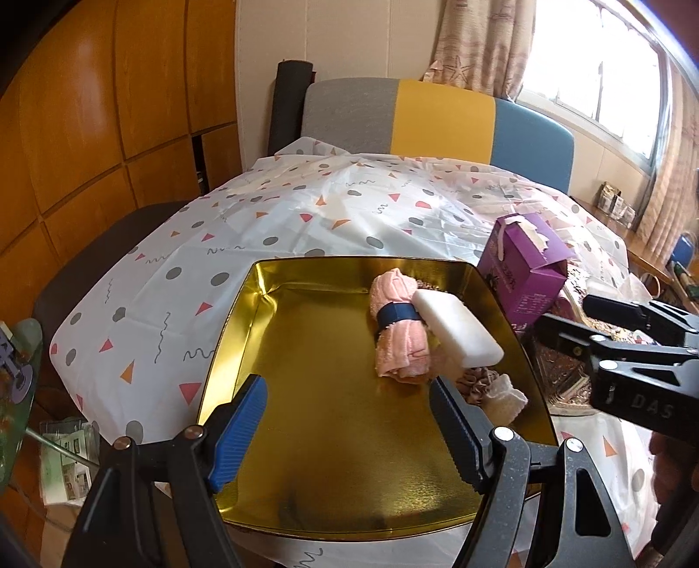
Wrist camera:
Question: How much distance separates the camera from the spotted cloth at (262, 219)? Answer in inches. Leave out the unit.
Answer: 18.8

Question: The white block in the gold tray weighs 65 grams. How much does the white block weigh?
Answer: The white block weighs 65 grams.

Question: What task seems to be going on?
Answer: Small items seem to be getting sorted or placed in a shiny gold tray.

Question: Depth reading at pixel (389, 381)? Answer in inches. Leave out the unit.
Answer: 9.9

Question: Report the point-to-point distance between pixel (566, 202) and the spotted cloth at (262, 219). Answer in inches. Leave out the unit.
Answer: 36.4

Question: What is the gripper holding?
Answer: The gripper at the bottom of the photo isn't holding anything, as its jaws are open.

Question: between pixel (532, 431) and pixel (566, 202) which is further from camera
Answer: pixel (566, 202)

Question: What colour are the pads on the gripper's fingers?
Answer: Blue.

